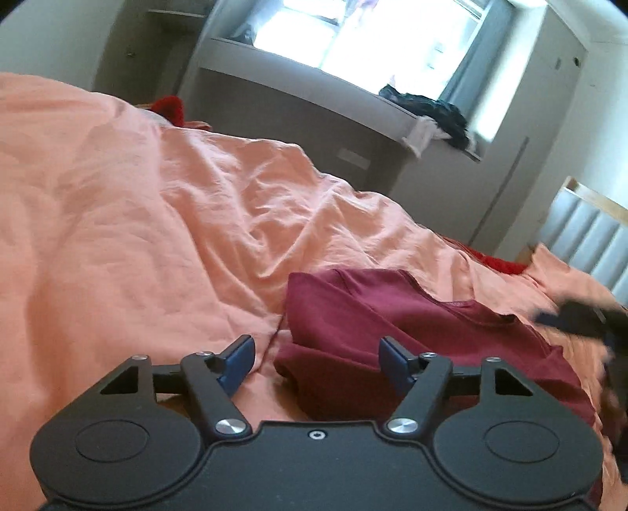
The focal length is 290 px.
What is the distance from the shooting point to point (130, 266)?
0.160 meters

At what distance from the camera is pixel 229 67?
1.262 m

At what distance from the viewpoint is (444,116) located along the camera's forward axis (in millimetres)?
1439

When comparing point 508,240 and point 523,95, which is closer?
point 523,95

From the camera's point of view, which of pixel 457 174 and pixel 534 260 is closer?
pixel 534 260

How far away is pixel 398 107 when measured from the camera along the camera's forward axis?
1.423 m

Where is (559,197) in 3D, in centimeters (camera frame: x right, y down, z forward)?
(135.5, -42.1, 119.9)

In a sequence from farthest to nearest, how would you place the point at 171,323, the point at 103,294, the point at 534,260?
the point at 534,260 > the point at 171,323 > the point at 103,294

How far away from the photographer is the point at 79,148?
0.270 meters

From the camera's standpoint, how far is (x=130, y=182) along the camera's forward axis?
9.91 inches

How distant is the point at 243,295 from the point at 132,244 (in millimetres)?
110

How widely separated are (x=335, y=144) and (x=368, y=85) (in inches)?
23.98

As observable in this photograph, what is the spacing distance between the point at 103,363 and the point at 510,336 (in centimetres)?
39.9

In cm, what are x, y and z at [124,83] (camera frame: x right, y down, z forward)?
(-119.5, -117.3, 123.7)

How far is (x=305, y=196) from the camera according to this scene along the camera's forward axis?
45.1 centimetres

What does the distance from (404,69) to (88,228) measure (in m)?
2.526

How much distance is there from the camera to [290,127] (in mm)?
1905
